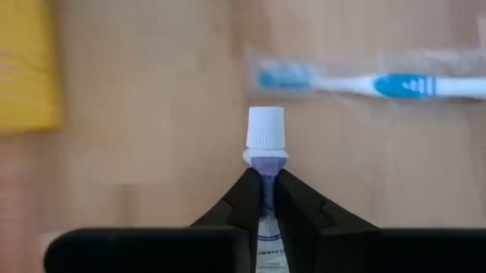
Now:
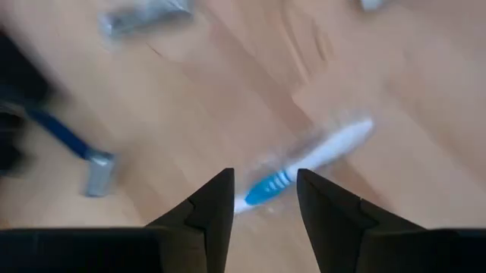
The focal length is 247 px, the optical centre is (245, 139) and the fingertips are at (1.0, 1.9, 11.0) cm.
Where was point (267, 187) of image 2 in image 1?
[406, 84]
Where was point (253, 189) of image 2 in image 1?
[391, 77]
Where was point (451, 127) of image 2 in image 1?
out of view
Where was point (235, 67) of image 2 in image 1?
out of view
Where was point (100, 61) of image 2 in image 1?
out of view
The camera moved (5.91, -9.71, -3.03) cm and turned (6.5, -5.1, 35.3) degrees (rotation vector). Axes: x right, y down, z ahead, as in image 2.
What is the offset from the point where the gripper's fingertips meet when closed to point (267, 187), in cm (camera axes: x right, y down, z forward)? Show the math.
Match in image 1: (406, 84)
Lens distortion: small
Without the rotation = (406, 84) rotated by (-6.5, 5.1, -35.3) degrees = (375, 19)
Parallax in y = 19 − 187 = -168 px
Pixels from centre = 19 − 139 = -120 px
Depth = (focal length × move down − pixels from centre × move ahead) / parallax = (247 × (-9.71) − (-120) × (-3.03)) / (-168) = (-2398.37 − 363.6) / (-168) = -2761.97 / (-168) = 16.4 cm
Right of the camera = (x − centre x) × depth / focal length = (267 − 245) × 16.4 / 247 = 1.5 cm
Down from the camera = (y − centre y) × depth / focal length = (187 − 139) × 16.4 / 247 = 3.2 cm
From the fingertips = (right, down, depth) − fingertips = (1.5, 3.2, 16.4) − (1.0, 1.9, 11.0) = (0.5, 1.3, 5.4) cm
Is that point where the fingertips would close? no
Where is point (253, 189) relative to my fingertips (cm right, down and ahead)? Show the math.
Match in image 1: (391, 77)
Lens distortion: small
Without the rotation = (391, 77) rotated by (-6.5, 5.1, -35.3) degrees = (358, 23)
Parallax in y = 23 − 189 = -166 px
Pixels from centre = 23 − 139 = -116 px
Depth = (focal length × move down − pixels from centre × move ahead) / parallax = (247 × (-9.71) − (-116) × (-3.03)) / (-166) = (-2398.37 − 351.48) / (-166) = -2749.85 / (-166) = 16.6 cm
Right of the camera = (x − centre x) × depth / focal length = (253 − 245) × 16.6 / 247 = 0.5 cm
Down from the camera = (y − centre y) × depth / focal length = (189 − 139) × 16.6 / 247 = 3.4 cm
From the fingertips = (right, down, depth) − fingertips = (0.5, 3.4, 16.6) − (1.0, 1.9, 11.0) = (-0.5, 1.5, 5.6) cm
Is that point where the fingertips would close? no
